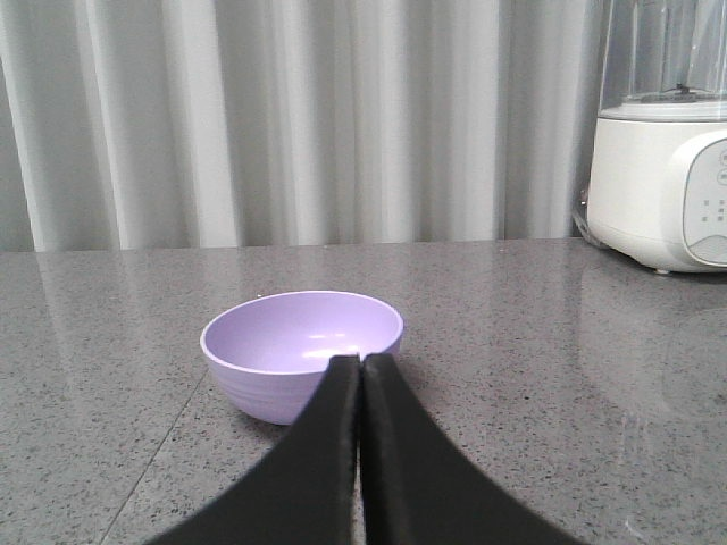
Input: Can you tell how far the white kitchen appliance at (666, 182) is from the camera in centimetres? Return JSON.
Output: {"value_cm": 56.5}
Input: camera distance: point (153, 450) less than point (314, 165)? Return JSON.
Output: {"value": true}
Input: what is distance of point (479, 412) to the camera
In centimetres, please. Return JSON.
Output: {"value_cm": 37.0}
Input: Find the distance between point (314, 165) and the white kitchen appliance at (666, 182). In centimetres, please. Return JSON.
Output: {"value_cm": 42.3}
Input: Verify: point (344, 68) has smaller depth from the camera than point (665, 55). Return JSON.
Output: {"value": false}
